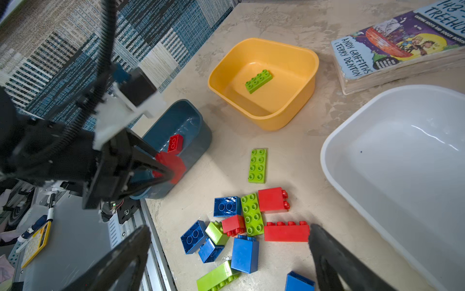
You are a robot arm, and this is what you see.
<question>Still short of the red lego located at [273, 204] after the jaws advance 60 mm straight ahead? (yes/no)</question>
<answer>yes</answer>
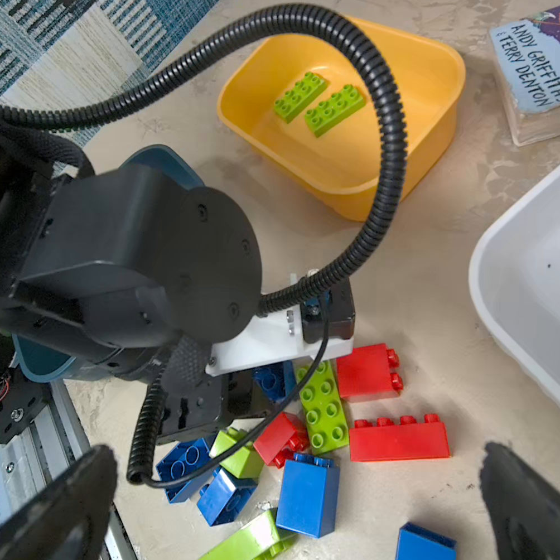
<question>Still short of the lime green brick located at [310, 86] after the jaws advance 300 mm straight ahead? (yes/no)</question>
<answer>yes</answer>
